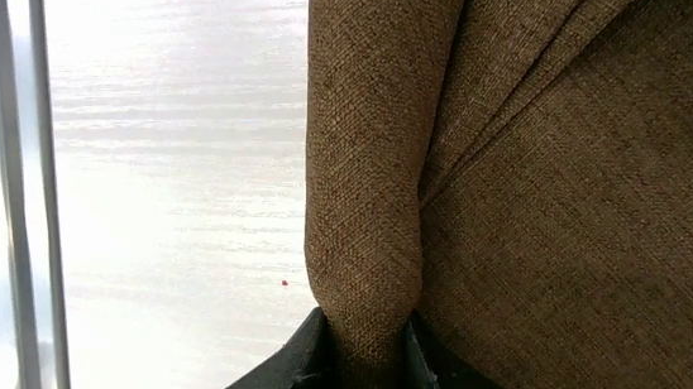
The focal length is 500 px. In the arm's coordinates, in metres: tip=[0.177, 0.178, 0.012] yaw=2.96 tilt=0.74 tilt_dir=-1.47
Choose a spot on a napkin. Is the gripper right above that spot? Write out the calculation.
Napkin: pixel (601, 207)
Going straight down, the gripper lands at: (364, 327)
Error right in the image ≈ 0.065 m
Error up in the image ≈ 0.036 m
Image right, in the arm's axes = (cos(yaw), sin(yaw)) = (cos(2.96), sin(2.96)) = (-0.984, 0.181)
Image up, in the arm's axes = (-sin(yaw), cos(yaw)) = (-0.181, -0.984)
Move = error right × image right + error up × image up = 0.065 × (-0.984, 0.181) + 0.036 × (-0.181, -0.984) = (-0.070, -0.024) m
Goal = tip + move = (0.177, 0.178) + (-0.070, -0.024) = (0.107, 0.154) m
Length of the move = √((-0.070)² + (-0.024)²) = 0.074 m
Lined up (within 0.02 m)? 0.074 ≥ 0.02, so no
